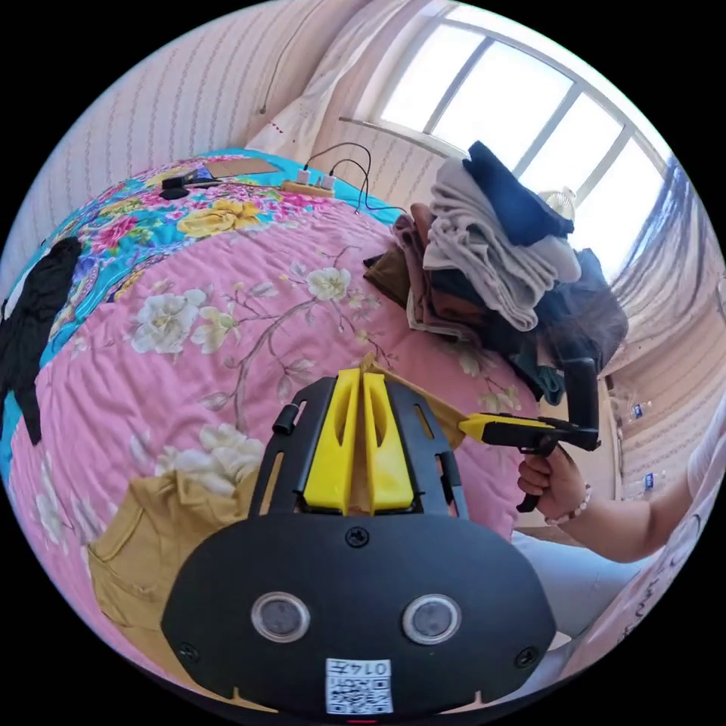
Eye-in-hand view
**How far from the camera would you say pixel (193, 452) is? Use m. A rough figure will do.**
about 0.19 m

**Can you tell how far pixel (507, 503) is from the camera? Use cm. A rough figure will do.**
about 30 cm

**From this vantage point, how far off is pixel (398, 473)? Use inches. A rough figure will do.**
about 3 in

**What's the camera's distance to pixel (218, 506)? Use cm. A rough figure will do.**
about 17 cm

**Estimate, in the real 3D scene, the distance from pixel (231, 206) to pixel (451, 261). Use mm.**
about 596 mm

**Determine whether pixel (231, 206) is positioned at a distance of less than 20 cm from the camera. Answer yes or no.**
no

